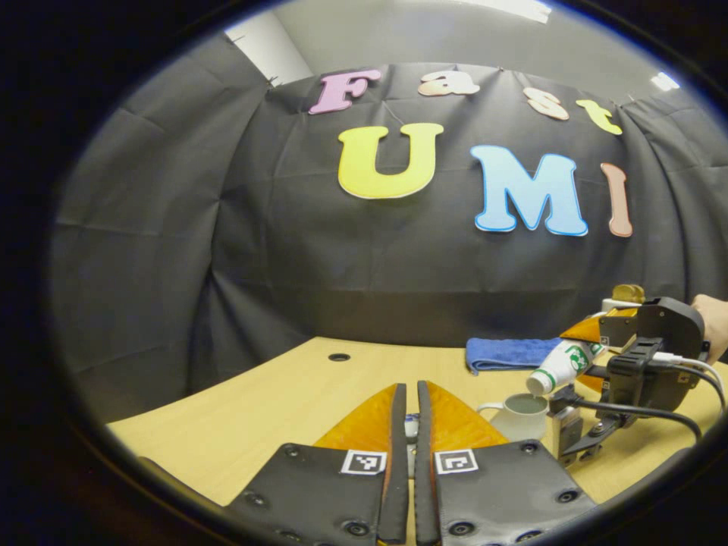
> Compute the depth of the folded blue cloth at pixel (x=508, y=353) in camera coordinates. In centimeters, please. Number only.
49.4
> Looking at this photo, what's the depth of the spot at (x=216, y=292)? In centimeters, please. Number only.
75.6
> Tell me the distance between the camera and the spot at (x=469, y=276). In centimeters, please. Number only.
62.3
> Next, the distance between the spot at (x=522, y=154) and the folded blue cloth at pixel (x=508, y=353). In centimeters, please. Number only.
70.2
